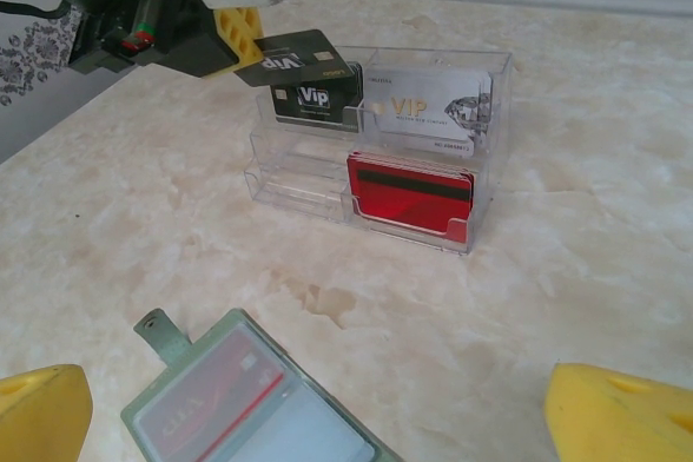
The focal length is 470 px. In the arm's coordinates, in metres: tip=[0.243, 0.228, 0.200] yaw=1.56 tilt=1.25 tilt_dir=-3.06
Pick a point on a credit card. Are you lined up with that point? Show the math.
Credit card: at (298, 52)
Spot straight below the gripper: below the picture
Gap right in the picture ≈ -0.026 m
Gap up in the picture ≈ 0.256 m
Picture right, in the arm's axes = (cos(yaw), sin(yaw)) = (cos(1.56), sin(1.56)) = (0.011, 1.000)
Picture up, in the arm's axes = (-sin(yaw), cos(yaw)) = (-1.000, 0.011)
Move = gap right × picture right + gap up × picture up = -0.026 × (0.011, 1.000) + 0.256 × (-1.000, 0.011) = (-0.256, -0.023) m
Goal = tip + move = (0.243, 0.228) + (-0.256, -0.023) = (-0.013, 0.205) m
Length of the move = √((-0.256)² + (-0.023)²) = 0.257 m
Lined up (within 0.02 m)? 0.257 ≥ 0.02, so no
